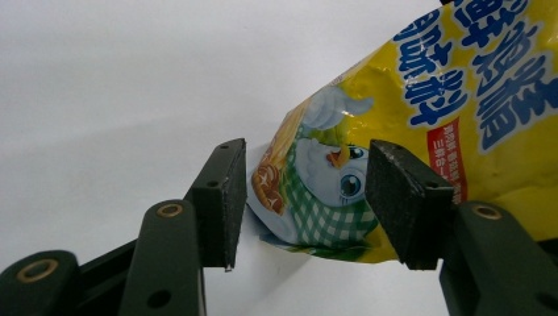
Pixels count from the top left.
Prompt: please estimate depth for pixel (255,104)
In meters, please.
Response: ~0.218m

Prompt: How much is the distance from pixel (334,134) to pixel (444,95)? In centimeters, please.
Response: ~4.4cm

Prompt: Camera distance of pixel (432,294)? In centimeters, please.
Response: ~24.2cm

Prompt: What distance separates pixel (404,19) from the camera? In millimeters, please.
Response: ~434mm

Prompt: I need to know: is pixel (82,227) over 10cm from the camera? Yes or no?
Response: yes

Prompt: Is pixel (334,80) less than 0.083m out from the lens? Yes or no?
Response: no

